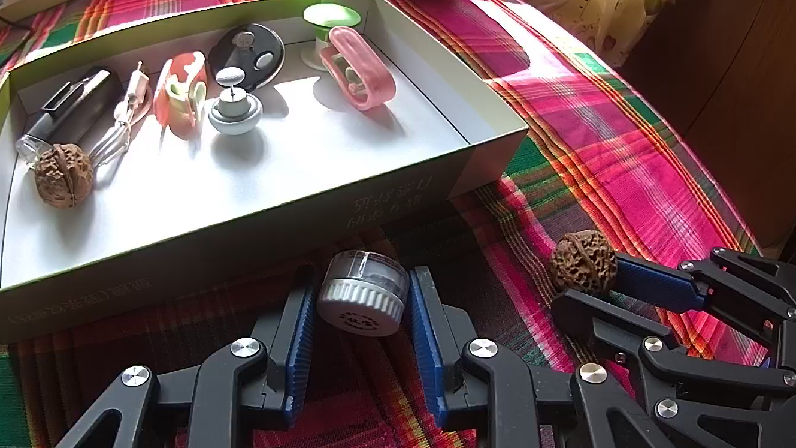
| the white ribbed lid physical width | 25 millimeters |
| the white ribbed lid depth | 103 millimeters |
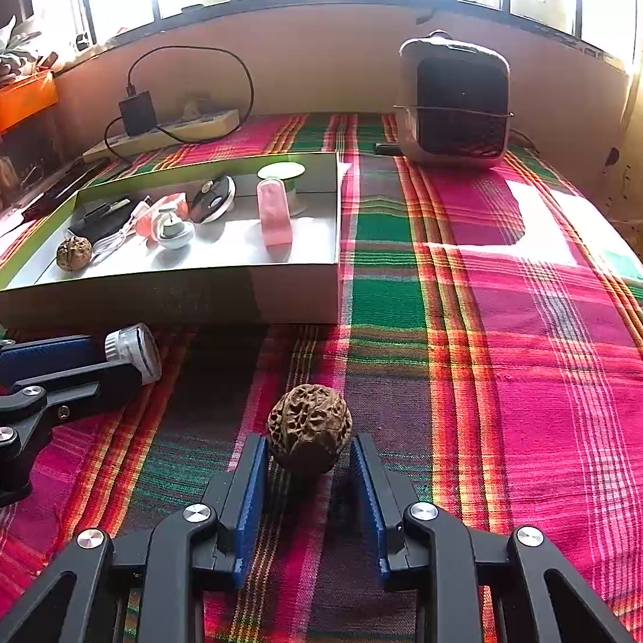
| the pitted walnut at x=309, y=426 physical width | 28 millimeters |
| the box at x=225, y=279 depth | 153 millimeters |
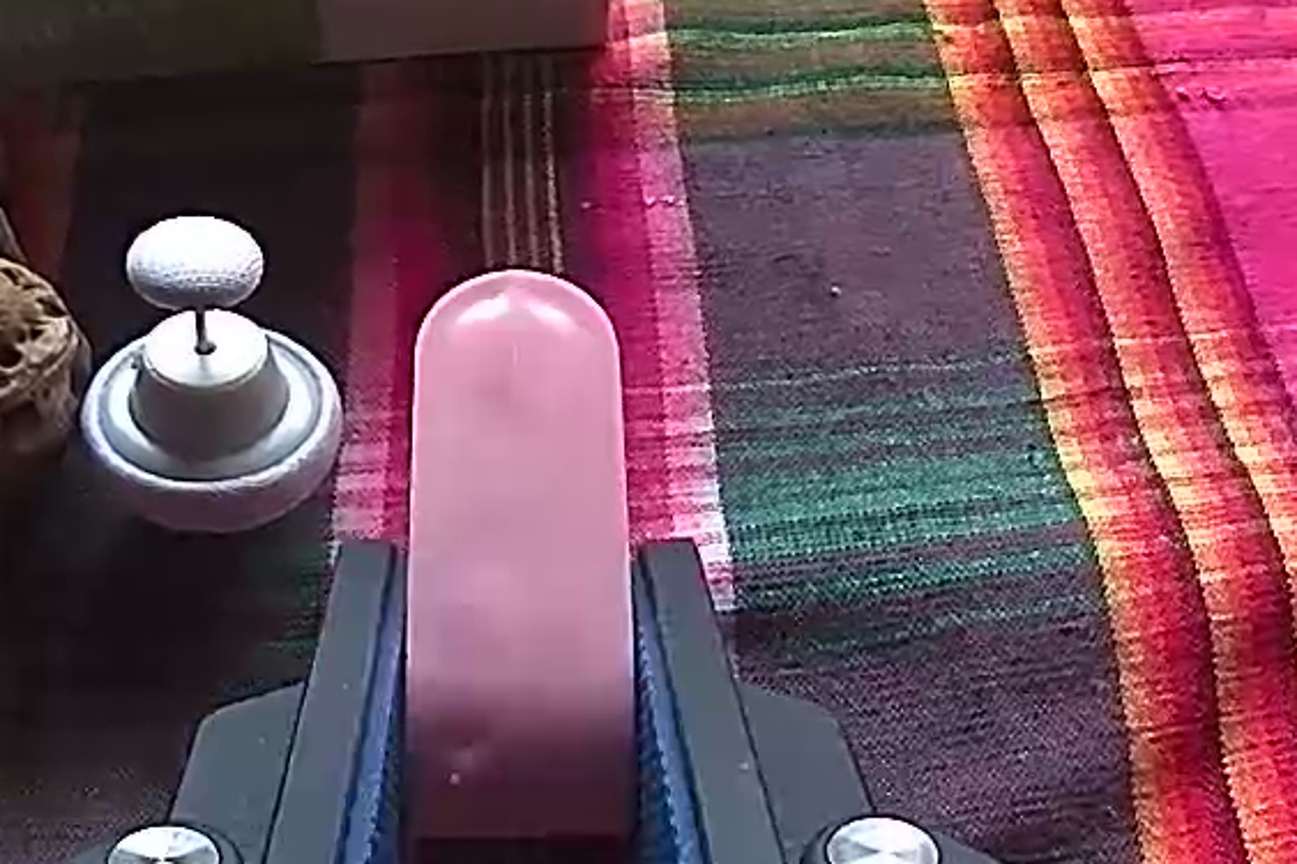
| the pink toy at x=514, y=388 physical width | 18 millimeters |
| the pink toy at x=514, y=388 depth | 121 millimeters |
